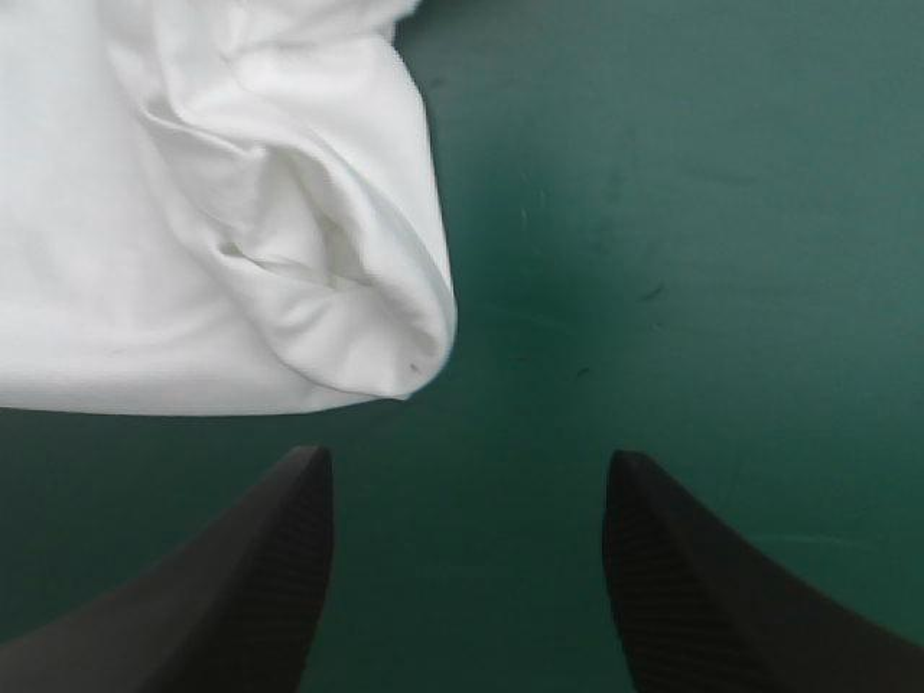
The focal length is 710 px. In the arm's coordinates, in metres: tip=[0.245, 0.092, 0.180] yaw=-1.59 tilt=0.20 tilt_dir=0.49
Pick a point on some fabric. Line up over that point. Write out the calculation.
Fabric: at (223, 244)
Where the gripper would land: (496, 358)
Error right in the picture ≈ -0.073 m
Error up in the picture ≈ 0.036 m
Picture right, in the arm's axes = (cos(yaw), sin(yaw)) = (cos(-1.59), sin(-1.59)) = (-0.019, -1.000)
Picture up, in the arm's axes = (-sin(yaw), cos(yaw)) = (1.000, -0.019)
Move = error right × picture right + error up × picture up = -0.073 × (-0.019, -1.000) + 0.036 × (1.000, -0.019) = (0.037, 0.072) m
Target = tip + move = (0.245, 0.092) + (0.037, 0.072) = (0.282, 0.164) m
Distance to move = √(0.037² + 0.072²) = 0.081 m
Lined up before moving (within 0.02 m)? 0.081 ≥ 0.02, so no
